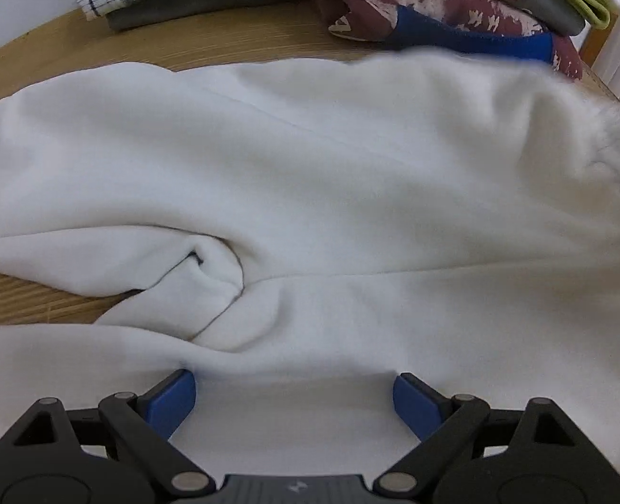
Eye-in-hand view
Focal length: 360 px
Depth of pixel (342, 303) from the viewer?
I'd estimate 15.7 cm.
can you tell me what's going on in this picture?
a gripper with two fingers is over a crumpled piece of white fabric spread on a wooden surface, with more folded cloth at the far edge.
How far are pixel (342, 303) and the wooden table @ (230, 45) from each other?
approx 30.7 cm
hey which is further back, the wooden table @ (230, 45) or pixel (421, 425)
The wooden table @ (230, 45) is more distant.
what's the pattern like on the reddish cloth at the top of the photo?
it's a maroon fabric with a pale, irregular print on it.
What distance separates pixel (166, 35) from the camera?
33.5 cm.
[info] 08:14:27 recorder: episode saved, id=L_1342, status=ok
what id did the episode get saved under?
L_1342
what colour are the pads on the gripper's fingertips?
dark blue
